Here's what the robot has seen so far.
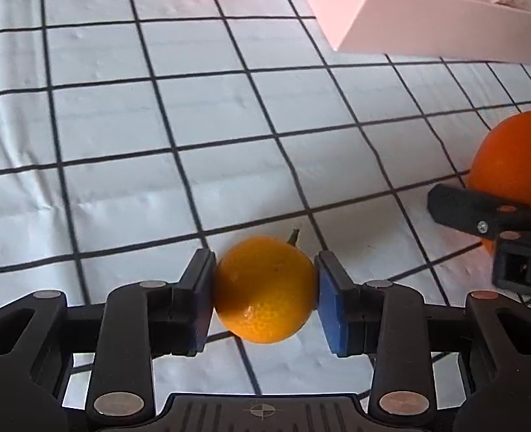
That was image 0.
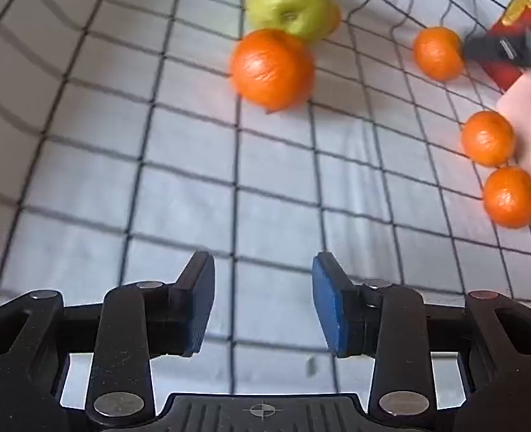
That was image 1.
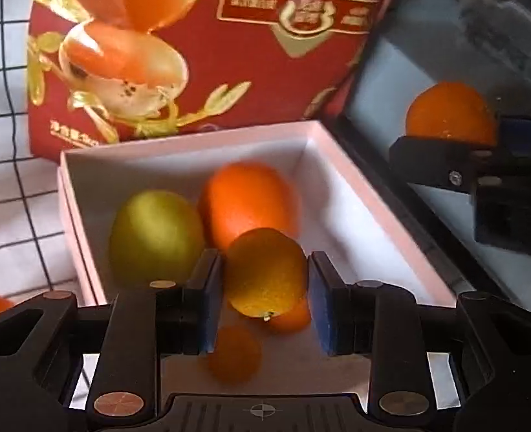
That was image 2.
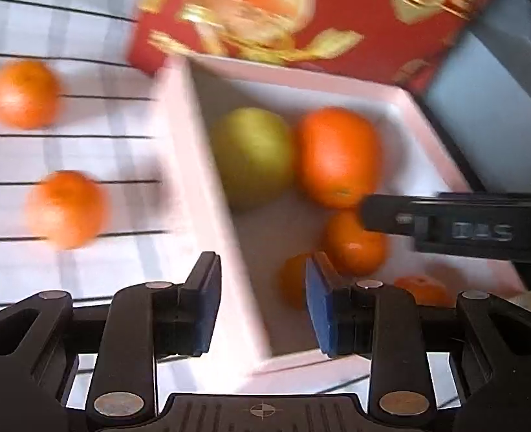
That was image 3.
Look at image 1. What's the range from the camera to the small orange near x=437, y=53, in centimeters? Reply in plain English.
The camera is separated from the small orange near x=437, y=53 by 35.8 cm.

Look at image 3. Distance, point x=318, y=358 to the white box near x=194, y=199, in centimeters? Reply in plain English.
Between point x=318, y=358 and the white box near x=194, y=199, the distance is 10.1 cm.

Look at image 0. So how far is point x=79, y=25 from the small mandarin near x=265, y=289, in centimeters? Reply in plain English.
distance from point x=79, y=25 to the small mandarin near x=265, y=289 is roughly 16.0 cm

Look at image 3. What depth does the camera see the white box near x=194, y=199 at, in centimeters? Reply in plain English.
The picture puts the white box near x=194, y=199 at a depth of 24.6 cm.

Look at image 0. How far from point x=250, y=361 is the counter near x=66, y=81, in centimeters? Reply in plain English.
Measured in 3D, the distance from the counter near x=66, y=81 to point x=250, y=361 is 13.8 cm.

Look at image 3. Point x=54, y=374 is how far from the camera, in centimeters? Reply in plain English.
The camera sees point x=54, y=374 at a depth of 7.7 cm.

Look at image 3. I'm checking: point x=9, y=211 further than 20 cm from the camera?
Yes

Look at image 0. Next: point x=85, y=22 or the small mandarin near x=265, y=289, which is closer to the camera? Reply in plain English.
Point x=85, y=22 and the small mandarin near x=265, y=289 differ in depth, and the closer of them is the small mandarin near x=265, y=289.

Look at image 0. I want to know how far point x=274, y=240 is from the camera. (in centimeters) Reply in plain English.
The z-distance from the camera to point x=274, y=240 is 14.1 cm.

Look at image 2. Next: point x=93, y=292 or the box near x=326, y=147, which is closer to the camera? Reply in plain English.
In the depth comparison of point x=93, y=292 and the box near x=326, y=147, the closer one is point x=93, y=292.

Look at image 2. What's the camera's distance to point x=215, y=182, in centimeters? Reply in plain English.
Looking through the camera, point x=215, y=182 is about 31.3 cm away.

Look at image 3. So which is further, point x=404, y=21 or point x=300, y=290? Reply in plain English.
Ranking point x=404, y=21 and point x=300, y=290 by depth, the farther comes out as point x=404, y=21.

